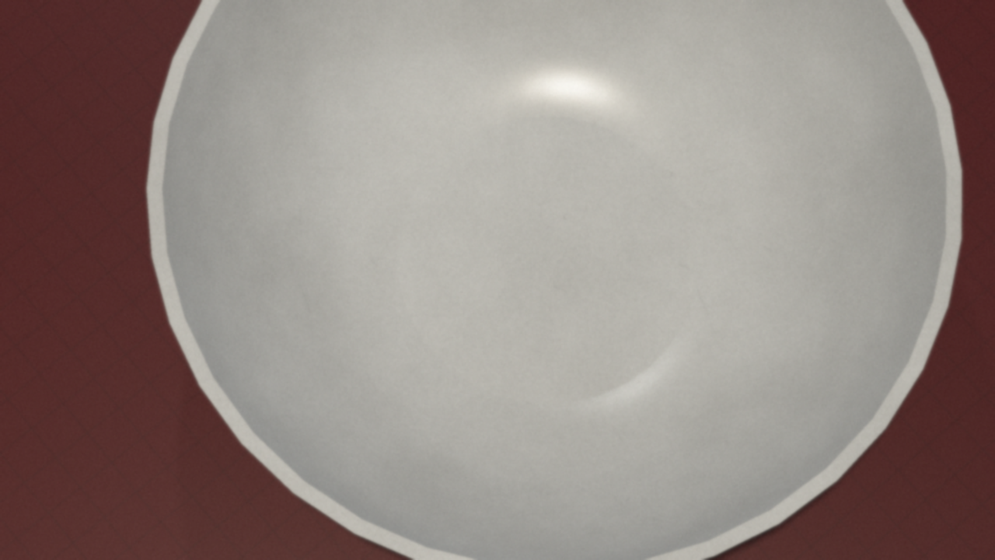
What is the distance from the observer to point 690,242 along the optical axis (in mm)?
541

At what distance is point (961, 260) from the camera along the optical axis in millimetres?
544

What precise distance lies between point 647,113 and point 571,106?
0.055 ft

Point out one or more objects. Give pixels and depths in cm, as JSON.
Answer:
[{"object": "bowl", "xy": [555, 258], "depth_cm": 53.9}]

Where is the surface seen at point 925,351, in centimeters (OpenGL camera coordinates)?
(8.3, -1.4, -48.1)

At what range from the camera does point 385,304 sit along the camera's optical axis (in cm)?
53.5

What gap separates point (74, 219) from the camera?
1.788 feet

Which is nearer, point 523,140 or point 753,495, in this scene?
point 753,495

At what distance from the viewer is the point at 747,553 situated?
20.67 inches

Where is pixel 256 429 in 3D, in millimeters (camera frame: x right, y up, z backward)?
(-46, -29, -479)

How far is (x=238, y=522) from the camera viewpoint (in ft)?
1.73

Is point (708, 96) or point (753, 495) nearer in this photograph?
point (753, 495)

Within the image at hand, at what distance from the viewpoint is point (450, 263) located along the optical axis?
0.54 m

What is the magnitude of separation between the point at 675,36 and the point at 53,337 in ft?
0.49

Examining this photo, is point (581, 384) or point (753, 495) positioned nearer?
point (753, 495)

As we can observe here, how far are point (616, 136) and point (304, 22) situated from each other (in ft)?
0.24

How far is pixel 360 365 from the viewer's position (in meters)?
0.53

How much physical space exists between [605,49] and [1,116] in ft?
0.44
